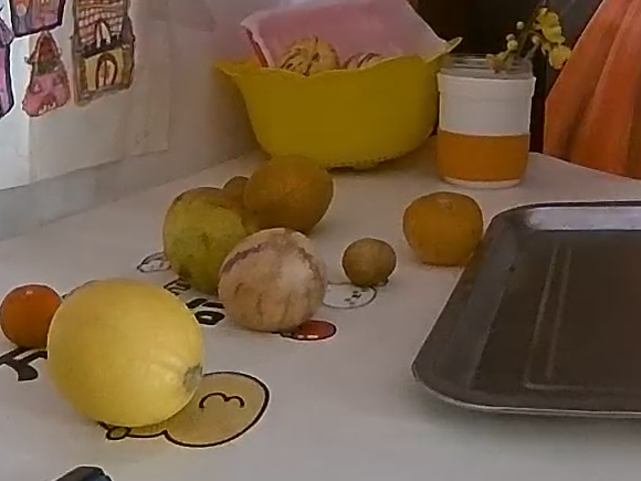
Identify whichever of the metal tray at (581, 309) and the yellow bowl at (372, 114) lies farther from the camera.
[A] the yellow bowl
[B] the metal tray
[A] the yellow bowl
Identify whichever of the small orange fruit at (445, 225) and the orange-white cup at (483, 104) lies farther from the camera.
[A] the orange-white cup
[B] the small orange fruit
[A] the orange-white cup
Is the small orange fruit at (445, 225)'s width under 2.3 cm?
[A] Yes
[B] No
[B] No
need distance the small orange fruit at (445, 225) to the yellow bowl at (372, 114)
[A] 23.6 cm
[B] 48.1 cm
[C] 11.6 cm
[A] 23.6 cm
